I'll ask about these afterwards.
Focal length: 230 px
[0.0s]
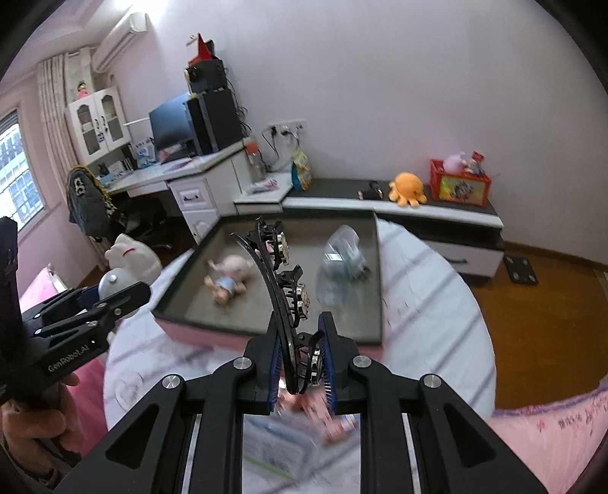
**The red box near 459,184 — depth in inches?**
37 in

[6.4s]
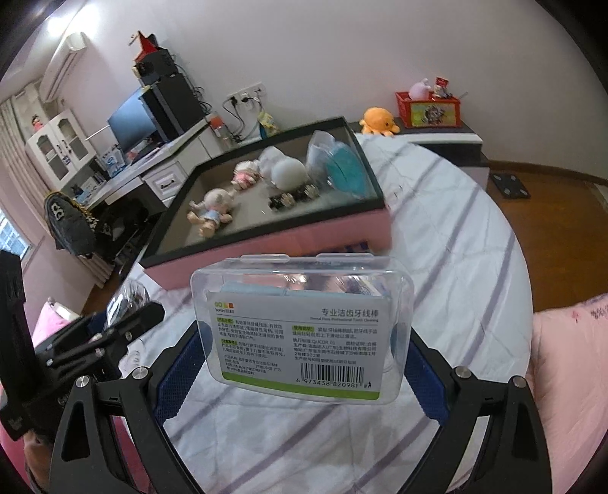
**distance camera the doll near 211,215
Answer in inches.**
12 in

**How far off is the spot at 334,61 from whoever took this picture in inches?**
36 in

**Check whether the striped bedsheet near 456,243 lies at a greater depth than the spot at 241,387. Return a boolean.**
true

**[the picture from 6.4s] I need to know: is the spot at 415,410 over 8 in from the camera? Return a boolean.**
false

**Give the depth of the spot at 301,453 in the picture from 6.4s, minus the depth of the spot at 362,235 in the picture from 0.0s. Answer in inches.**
-10 in

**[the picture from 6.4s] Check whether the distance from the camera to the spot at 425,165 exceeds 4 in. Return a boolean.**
true

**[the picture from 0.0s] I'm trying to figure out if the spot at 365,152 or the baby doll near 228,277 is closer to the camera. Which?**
the baby doll near 228,277

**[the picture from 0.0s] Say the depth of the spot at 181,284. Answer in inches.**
13 in

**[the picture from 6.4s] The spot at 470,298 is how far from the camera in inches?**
6 in

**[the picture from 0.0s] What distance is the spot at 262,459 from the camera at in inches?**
6 in

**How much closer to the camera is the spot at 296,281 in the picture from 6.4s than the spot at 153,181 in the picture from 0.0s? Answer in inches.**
43 in

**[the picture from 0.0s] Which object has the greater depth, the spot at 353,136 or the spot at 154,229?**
the spot at 154,229

